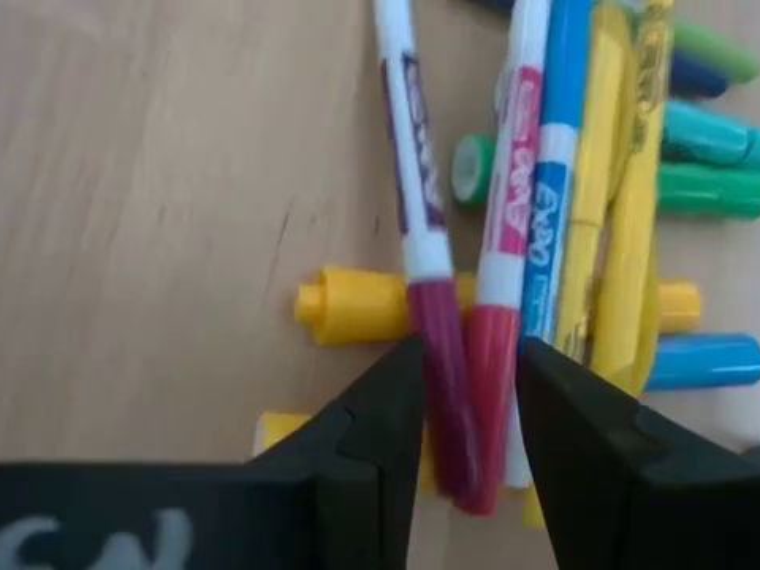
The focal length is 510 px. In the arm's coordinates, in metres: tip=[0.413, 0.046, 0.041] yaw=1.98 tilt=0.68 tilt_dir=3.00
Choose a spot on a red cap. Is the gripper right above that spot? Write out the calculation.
Red cap: at (491, 372)
Going straight down, the gripper lands at: (459, 374)
Offset right in the image ~ 0.008 m
Offset up in the image ~ 0.000 m
Image right, in the arm's axes = (cos(yaw), sin(yaw)) = (cos(1.98), sin(1.98)) = (-0.398, 0.917)
Image up, in the arm's axes = (-sin(yaw), cos(yaw)) = (-0.917, -0.398)
Move = offset right * image right + offset up * image up = 0.008 * (-0.398, 0.917) + 0.000 * (-0.917, -0.398) = (-0.003, 0.007) m
Goal = tip + move = (0.413, 0.046) + (-0.003, 0.007) = (0.410, 0.053) m
Distance to move = sqrt((-0.003)**2 + 0.007**2) = 0.008 m
Lined up (within 0.02 m)? 0.008 < 0.02, so yes
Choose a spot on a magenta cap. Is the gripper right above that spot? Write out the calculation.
Magenta cap: at (437, 380)
Going straight down, the gripper lands at: (459, 374)
Offset right in the image ~ -0.005 m
Offset up in the image ~ -0.002 m
Image right, in the arm's axes = (cos(yaw), sin(yaw)) = (cos(1.98), sin(1.98)) = (-0.398, 0.917)
Image up, in the arm's axes = (-sin(yaw), cos(yaw)) = (-0.917, -0.398)
Move = offset right * image right + offset up * image up = -0.005 * (-0.398, 0.917) + (-0.002) * (-0.917, -0.398) = (0.004, -0.004) m
Goal = tip + move = (0.413, 0.046) + (0.004, -0.004) = (0.417, 0.042) m
Distance to move = sqrt(0.004**2 + (-0.004)**2) = 0.006 m
Lined up (within 0.02 m)? 0.006 < 0.02, so yes
